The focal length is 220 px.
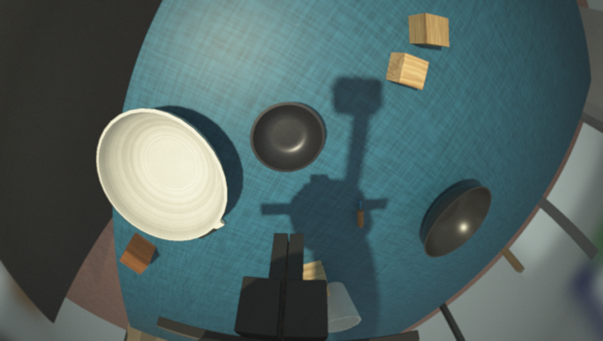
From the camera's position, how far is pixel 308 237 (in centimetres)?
33.0

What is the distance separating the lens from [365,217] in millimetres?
326

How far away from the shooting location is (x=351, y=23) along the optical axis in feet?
0.629

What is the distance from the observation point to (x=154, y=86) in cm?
19.3

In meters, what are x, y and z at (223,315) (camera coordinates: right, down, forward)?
(-0.194, 0.360, 0.440)

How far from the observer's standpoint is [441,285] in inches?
21.78

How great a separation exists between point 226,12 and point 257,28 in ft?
0.123

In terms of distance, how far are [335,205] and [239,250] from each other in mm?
168

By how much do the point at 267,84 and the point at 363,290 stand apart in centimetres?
47.4

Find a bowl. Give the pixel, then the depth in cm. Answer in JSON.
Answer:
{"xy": [287, 136], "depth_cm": 24.2}

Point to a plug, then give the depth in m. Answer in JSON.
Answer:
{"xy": [360, 215], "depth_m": 0.309}

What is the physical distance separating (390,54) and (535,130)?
470 mm

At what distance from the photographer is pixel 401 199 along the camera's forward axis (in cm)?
32.0

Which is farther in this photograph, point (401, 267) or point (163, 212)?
point (401, 267)

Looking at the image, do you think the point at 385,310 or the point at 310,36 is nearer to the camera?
the point at 310,36

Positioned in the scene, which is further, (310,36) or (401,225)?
(401,225)

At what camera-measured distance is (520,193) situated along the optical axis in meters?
0.404

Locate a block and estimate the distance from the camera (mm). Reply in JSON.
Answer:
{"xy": [407, 69], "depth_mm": 192}

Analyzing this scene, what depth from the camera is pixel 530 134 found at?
30.5 cm

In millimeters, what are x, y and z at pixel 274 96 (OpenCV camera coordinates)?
(-29, -79, 222)

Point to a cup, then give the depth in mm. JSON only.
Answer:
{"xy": [340, 309], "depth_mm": 342}
